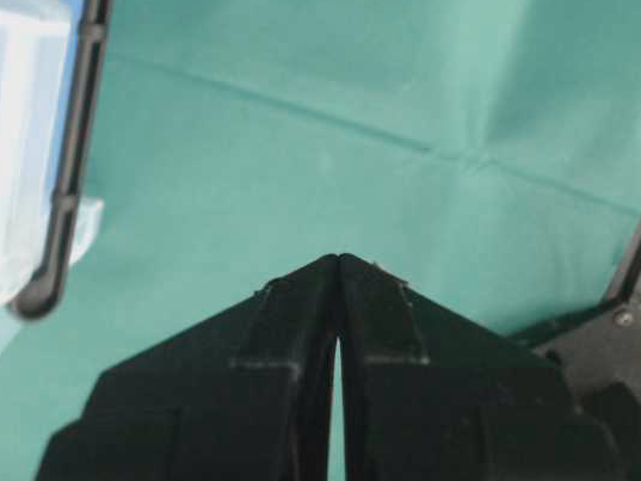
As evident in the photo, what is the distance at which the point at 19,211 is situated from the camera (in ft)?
0.713

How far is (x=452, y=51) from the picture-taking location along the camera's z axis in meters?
0.357

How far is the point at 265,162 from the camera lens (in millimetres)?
375

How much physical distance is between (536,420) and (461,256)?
0.313m

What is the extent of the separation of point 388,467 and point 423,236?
31.1 centimetres

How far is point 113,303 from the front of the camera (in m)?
0.398

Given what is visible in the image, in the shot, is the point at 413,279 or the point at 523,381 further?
the point at 413,279

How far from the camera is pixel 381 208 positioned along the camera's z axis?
381mm

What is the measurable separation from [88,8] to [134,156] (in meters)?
0.128

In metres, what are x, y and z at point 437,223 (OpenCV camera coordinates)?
(0.058, -0.008, 0.383)

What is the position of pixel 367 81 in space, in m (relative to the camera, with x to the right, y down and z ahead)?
(0.022, -0.074, 0.362)

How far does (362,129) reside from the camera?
36.9cm

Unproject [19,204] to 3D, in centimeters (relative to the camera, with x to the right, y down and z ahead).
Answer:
(-8.3, -1.0, 21.6)

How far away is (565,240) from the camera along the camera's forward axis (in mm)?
383

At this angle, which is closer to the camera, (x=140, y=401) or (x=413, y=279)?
(x=140, y=401)

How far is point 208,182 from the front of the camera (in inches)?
14.88

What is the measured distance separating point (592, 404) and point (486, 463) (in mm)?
329

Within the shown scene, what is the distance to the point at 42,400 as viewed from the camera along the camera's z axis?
1.364 feet

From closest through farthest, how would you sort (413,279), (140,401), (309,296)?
1. (140,401)
2. (309,296)
3. (413,279)

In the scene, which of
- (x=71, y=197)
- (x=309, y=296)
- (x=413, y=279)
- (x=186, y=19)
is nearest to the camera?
(x=309, y=296)

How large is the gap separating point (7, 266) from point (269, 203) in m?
0.175

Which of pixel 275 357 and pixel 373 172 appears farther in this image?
pixel 373 172

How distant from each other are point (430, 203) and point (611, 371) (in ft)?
0.394
